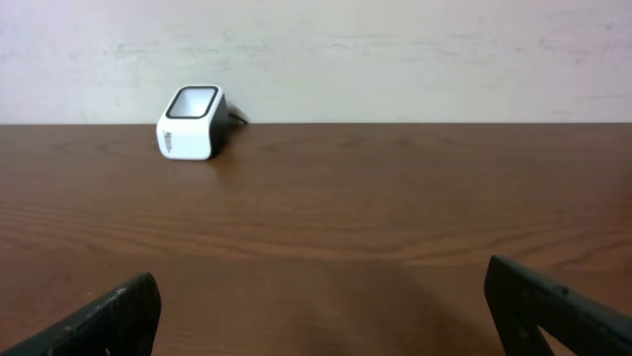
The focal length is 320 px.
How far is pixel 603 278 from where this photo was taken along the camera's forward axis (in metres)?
0.283

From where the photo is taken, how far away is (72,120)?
65.0cm

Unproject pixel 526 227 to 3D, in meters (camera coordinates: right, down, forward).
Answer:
(0.229, 0.055, 0.340)

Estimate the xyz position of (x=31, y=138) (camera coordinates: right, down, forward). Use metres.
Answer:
(-0.536, -0.072, 0.603)

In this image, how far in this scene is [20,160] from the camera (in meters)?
0.529

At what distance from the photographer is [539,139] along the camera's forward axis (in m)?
0.509

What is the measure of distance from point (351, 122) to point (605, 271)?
1.340ft

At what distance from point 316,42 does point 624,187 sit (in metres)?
0.467

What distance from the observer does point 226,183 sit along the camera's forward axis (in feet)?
1.459

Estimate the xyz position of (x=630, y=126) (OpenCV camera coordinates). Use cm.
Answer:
(53.5, -8.5, 53.6)

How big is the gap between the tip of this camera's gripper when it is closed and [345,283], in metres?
0.211

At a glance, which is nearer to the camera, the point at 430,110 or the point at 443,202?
the point at 443,202

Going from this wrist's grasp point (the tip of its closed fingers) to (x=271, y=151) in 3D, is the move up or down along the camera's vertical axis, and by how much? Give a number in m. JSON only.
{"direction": "up", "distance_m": 0.075}

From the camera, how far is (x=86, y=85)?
23.91 inches

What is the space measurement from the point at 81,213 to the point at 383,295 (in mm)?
378

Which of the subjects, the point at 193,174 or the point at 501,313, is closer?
the point at 501,313

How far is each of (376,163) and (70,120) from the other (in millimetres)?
625

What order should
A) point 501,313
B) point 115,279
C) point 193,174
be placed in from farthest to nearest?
point 193,174
point 115,279
point 501,313

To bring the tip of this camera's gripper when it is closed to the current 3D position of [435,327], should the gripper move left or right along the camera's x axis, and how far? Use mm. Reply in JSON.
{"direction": "right", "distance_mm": 98}

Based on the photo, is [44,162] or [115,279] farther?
[44,162]

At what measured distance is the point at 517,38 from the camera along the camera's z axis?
1.622 ft

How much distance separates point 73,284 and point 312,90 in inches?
17.07

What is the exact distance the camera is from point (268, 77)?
0.566m

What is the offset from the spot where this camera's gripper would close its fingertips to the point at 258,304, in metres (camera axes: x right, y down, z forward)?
(-0.048, 0.076, 0.184)

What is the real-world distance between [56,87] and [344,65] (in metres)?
0.556

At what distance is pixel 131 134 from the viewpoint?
0.596 meters

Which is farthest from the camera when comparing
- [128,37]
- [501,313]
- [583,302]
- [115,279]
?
[128,37]
